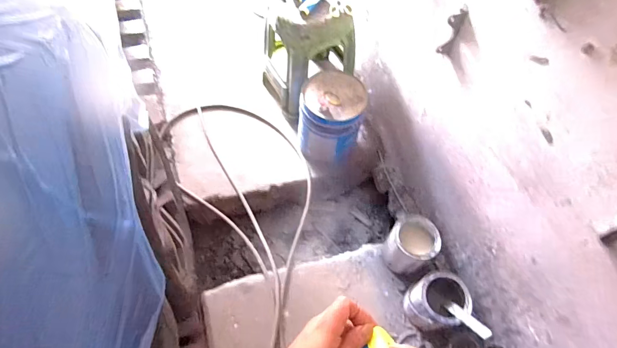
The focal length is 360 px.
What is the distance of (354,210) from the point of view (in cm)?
178.1

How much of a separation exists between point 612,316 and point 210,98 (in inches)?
66.90

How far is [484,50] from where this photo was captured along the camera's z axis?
0.960 metres

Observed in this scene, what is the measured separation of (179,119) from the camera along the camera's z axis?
1.705 meters

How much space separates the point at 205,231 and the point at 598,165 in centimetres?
135.9

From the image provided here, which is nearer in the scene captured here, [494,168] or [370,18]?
[494,168]

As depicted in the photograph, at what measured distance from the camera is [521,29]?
83.2 cm

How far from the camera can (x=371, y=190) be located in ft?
5.902

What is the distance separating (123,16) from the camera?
2.029 metres

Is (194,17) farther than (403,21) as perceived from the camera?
Yes

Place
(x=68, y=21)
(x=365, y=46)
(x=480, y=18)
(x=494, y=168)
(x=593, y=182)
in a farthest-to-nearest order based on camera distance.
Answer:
(x=365, y=46), (x=494, y=168), (x=480, y=18), (x=593, y=182), (x=68, y=21)

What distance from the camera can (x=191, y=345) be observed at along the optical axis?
1237 millimetres

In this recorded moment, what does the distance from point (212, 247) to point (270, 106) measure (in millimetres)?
723

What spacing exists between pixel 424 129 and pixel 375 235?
2.001 ft

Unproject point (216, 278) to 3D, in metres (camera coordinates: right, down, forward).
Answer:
(-0.400, 0.454, 1.567)

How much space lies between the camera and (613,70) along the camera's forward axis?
2.208 ft

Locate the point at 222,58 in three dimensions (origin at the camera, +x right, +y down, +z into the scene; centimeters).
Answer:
(-47.6, -63.8, 198.3)

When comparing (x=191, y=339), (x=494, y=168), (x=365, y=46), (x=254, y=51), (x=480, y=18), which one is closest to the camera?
(x=480, y=18)

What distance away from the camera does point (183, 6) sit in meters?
2.174

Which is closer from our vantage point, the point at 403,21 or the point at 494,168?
the point at 494,168

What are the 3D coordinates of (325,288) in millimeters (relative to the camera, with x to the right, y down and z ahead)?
(64, 424, 1334)

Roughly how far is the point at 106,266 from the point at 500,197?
1.007 metres

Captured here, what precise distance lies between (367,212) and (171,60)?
1308 millimetres
